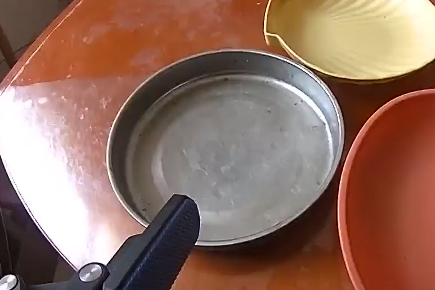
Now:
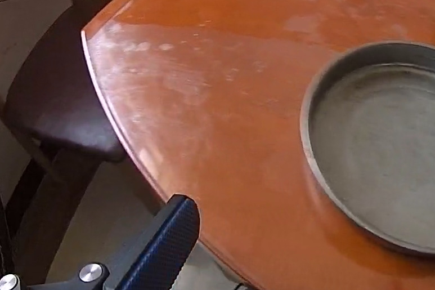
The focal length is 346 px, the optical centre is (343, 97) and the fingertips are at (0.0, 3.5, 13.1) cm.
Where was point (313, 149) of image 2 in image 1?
[114, 173]
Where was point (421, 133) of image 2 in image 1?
[230, 135]
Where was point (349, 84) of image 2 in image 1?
[166, 104]
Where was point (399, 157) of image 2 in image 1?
[206, 162]
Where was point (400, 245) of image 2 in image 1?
[203, 244]
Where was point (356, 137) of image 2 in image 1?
[167, 151]
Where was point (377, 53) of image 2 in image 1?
[188, 68]
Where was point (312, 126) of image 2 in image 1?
[119, 153]
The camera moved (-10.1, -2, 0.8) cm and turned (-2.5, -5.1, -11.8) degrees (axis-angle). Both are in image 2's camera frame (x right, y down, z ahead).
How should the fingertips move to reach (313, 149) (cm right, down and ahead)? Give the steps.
Match in image 1: (114, 173)
Lens distortion: too large to triangulate
Estimated depth ≈ 17.1 cm
Right of the camera = (x - centre x) * depth / focal length = (313 - 343) * 17.1 / 346 = -1.5 cm
Down from the camera = (y - centre y) * depth / focal length = (149 - 97) * 17.1 / 346 = 2.6 cm
From the fingertips = (right, down, depth) - fingertips = (-1.5, 2.6, 17.1) - (0.0, 3.5, 13.1) = (-1.5, -0.9, 4.0) cm
If I closed now, would that point be between the fingertips? no
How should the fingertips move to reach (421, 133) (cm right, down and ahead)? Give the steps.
Match in image 1: (230, 135)
Lens distortion: small
With the camera's turn undone = (230, 135) rotated by (2.5, 5.1, 11.8) degrees = (260, 99)
Disparity in x = 260 - 421 = -161 px
Pixels from centre = 260 - 343 = -83 px
Depth = (focal length * move right - pixels from centre * move ahead) / disparity = (346 * (-10.1) - (-83) * 0.8) / (-161) = (-3494.6 - (-66.4)) / (-161) = -3428.2 / (-161) = 21.3 cm
Right of the camera = (x - centre x) * depth / focal length = (421 - 343) * 21.3 / 346 = 4.8 cm
Down from the camera = (y - centre y) * depth / focal length = (133 - 97) * 21.3 / 346 = 2.2 cm
From the fingertips = (right, down, depth) - fingertips = (4.8, 2.2, 21.3) - (0.0, 3.5, 13.1) = (4.8, -1.3, 8.2) cm
If I closed now, would that point be between the fingertips? no
